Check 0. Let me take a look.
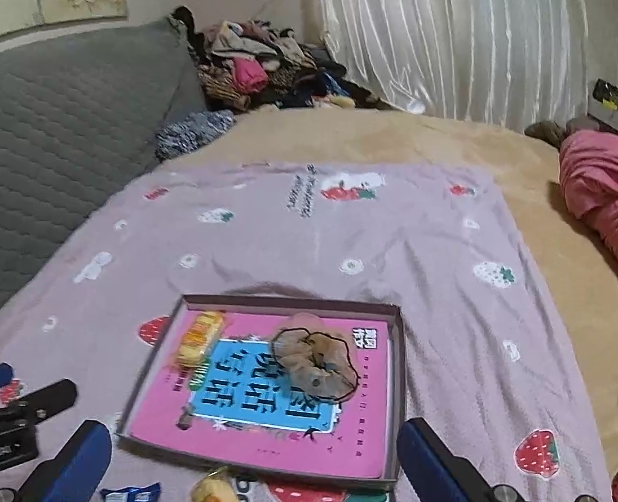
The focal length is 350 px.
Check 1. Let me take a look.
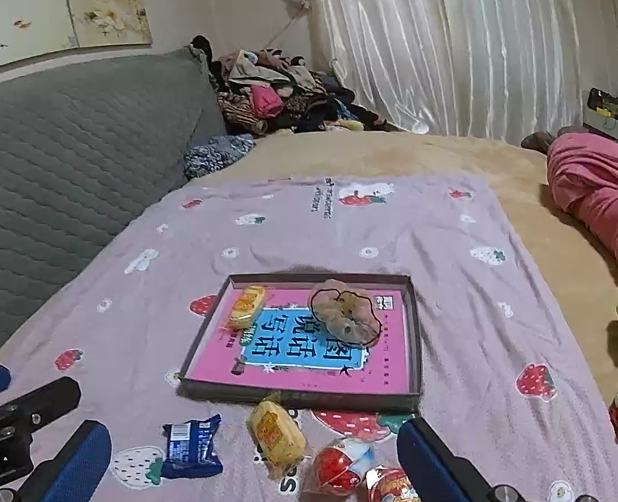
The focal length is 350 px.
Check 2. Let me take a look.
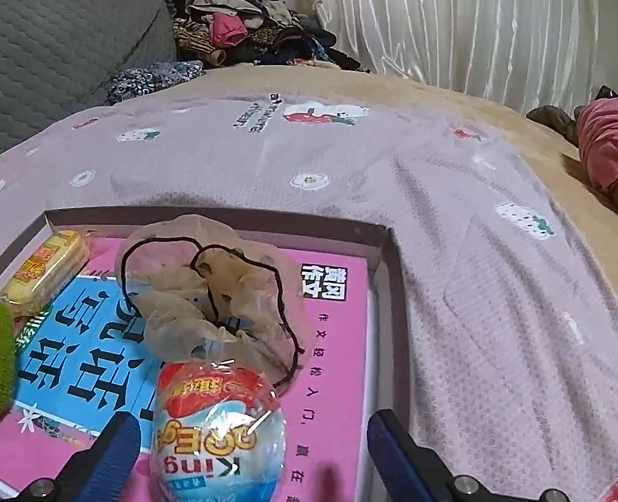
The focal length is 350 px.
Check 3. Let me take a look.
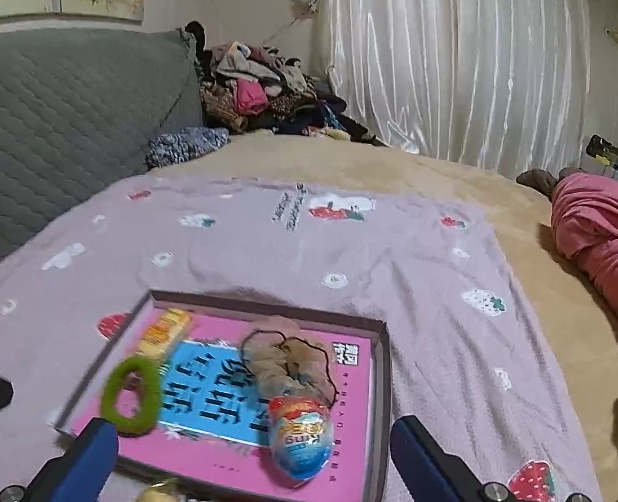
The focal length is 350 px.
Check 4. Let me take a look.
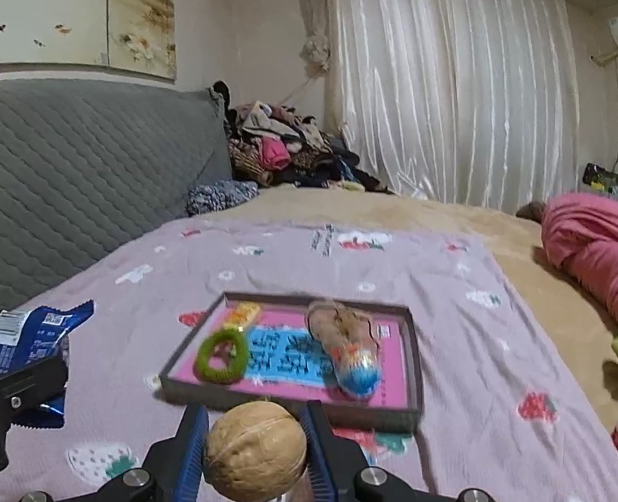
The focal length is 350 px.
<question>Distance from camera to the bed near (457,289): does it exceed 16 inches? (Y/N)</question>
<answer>Y</answer>
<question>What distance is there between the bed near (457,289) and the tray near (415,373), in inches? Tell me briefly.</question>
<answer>It's about 12.0 inches.</answer>
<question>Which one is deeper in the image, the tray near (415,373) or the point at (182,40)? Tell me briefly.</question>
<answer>I think the point at (182,40).</answer>
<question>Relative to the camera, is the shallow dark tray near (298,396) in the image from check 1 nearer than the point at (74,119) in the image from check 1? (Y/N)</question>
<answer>Y</answer>
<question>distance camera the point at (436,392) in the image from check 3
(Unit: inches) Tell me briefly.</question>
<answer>The point at (436,392) in the image from check 3 sits about 13.3 inches away.</answer>
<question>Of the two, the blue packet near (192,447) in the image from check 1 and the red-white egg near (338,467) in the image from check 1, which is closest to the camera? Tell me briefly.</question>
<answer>I'd say the red-white egg.</answer>
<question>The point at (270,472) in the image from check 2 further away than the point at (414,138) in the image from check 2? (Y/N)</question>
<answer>N</answer>
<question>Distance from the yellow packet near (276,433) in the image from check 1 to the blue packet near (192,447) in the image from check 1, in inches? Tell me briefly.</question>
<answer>Roughly 3.7 inches.</answer>
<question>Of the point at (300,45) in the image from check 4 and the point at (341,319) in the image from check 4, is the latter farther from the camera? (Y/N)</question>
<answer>N</answer>
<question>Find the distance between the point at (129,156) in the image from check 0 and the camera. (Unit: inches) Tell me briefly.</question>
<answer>The camera is 40.9 inches from the point at (129,156) in the image from check 0.</answer>
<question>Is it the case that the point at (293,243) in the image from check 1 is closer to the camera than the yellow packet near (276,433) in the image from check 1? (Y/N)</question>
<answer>N</answer>
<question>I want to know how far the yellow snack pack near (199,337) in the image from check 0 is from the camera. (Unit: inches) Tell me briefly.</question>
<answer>Estimated at 16.1 inches.</answer>
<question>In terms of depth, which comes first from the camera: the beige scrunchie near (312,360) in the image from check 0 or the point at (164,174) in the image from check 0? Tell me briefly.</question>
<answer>The beige scrunchie near (312,360) in the image from check 0 sits closer.</answer>
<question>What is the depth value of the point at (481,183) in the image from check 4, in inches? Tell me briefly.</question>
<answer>Approximately 99.5 inches.</answer>
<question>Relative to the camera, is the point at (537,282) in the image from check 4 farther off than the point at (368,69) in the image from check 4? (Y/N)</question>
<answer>N</answer>
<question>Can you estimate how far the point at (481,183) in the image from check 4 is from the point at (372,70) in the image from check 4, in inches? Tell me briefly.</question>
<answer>They're about 46.9 inches apart.</answer>
